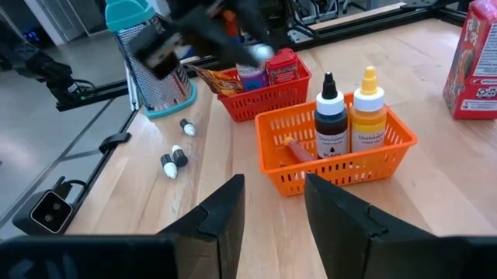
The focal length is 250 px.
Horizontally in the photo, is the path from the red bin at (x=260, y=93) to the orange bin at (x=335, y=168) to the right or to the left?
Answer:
Right
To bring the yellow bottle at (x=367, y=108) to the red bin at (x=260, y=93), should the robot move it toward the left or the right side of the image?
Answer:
Left
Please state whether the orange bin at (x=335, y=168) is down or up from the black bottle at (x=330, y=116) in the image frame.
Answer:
Down
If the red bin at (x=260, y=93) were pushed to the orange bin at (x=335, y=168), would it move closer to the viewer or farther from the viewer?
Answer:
Closer
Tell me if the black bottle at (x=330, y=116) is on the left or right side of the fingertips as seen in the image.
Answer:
Right
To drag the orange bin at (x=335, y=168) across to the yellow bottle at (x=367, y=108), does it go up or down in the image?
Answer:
Up
